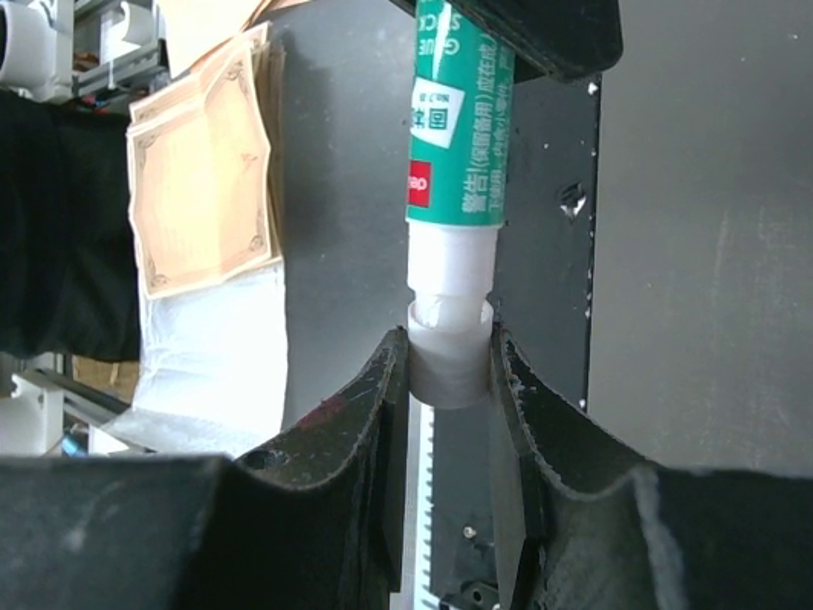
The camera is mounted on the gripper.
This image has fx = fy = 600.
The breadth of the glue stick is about 2 cm.
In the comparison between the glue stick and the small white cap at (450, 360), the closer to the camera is the glue stick.
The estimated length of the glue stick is 8 cm.
